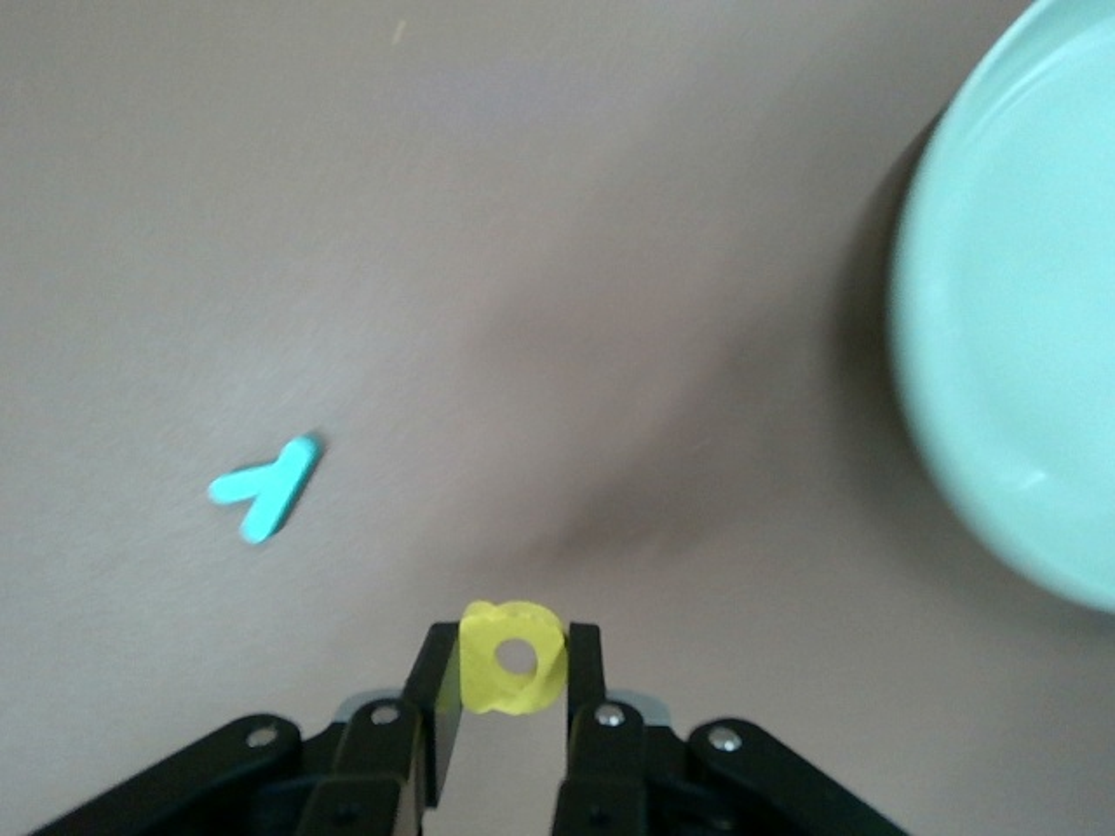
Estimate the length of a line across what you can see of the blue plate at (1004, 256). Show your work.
Physical size ≈ 14.4 cm
Edge pixels: (1002, 39), (1002, 558)
Size in pixels = 558 - 39 = 519 px
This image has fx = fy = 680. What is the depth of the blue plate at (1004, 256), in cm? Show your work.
Distance = focal length × physical size / size in pixels = 680 × 14.4 / 519 = 18.9 cm
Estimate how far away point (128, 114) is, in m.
0.196
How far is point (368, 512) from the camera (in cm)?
21.1
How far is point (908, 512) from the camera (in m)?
0.217
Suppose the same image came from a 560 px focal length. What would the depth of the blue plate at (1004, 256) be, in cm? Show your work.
Distance = focal length × physical size / size in pixels = 560 × 14.4 / 519 = 15.5 cm
